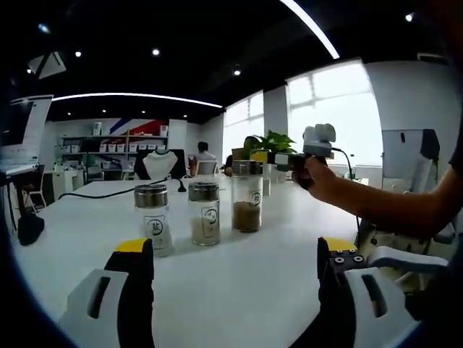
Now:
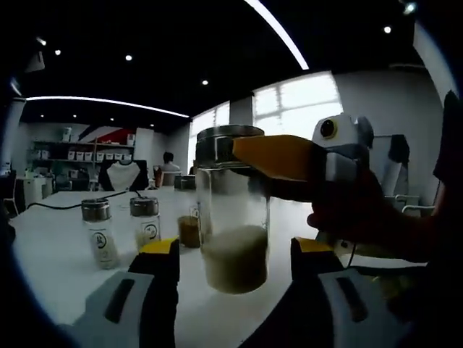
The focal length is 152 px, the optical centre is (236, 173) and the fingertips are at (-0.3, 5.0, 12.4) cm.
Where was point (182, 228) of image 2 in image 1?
[238, 214]
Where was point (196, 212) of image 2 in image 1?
[256, 197]
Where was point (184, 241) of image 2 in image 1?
[240, 226]
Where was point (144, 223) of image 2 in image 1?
[204, 208]
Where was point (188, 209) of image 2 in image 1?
[246, 194]
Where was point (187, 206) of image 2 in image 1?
[244, 191]
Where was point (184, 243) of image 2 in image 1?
[240, 228]
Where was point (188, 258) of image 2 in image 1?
[246, 243]
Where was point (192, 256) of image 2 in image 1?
[250, 240]
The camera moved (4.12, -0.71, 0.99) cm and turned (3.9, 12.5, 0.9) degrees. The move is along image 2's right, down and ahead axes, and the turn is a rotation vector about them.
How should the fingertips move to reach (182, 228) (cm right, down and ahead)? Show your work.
In image 1: (238, 214)
Lens distortion: too large to triangulate
Estimated depth ≈ 23.0 cm
Right of the camera ≈ -8.9 cm
Down from the camera ≈ 9.2 cm
From the fingertips = (right, down, depth) - fingertips = (-8.9, 9.2, 23.0) - (-0.3, 5.0, 12.4) = (-8.6, 4.2, 10.6) cm
Between the fingers? no
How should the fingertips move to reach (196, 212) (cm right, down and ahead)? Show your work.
In image 1: (256, 197)
Lens distortion: too large to triangulate
Estimated depth ≈ 23.2 cm
Right of the camera ≈ -6.4 cm
Down from the camera ≈ 6.3 cm
From the fingertips = (right, down, depth) - fingertips = (-6.4, 6.3, 23.2) - (-0.3, 5.0, 12.4) = (-6.1, 1.3, 10.8) cm
Between the fingers? no
